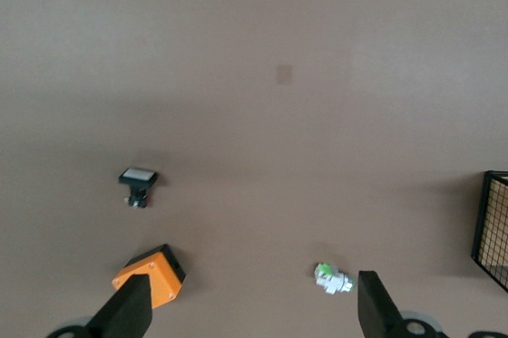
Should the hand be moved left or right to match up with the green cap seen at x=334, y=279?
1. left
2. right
2. right
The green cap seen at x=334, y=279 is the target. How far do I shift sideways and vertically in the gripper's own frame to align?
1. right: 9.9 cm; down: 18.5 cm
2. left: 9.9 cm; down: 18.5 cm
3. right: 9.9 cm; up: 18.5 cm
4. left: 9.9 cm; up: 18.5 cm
1. right: 9.9 cm; down: 18.5 cm
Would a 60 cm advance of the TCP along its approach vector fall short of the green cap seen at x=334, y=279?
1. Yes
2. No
2. No
